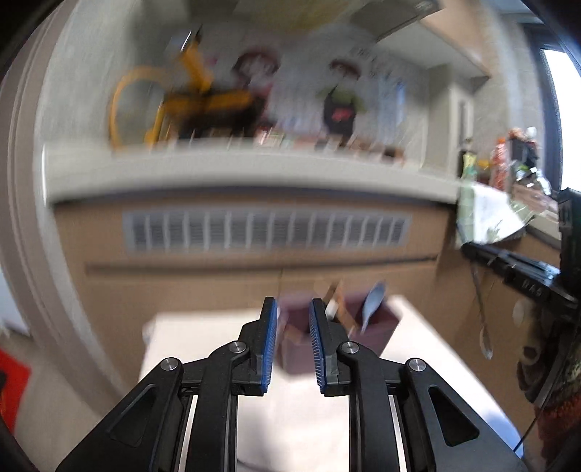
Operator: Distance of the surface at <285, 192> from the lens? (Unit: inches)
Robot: 14.8 in
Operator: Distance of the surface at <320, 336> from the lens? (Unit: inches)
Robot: 3.5 in
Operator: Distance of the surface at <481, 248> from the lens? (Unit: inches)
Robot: 6.4 in
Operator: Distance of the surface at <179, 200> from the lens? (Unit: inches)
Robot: 13.2 in
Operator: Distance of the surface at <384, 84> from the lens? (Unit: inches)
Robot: 32.5 in
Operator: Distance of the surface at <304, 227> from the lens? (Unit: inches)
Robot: 16.0 in
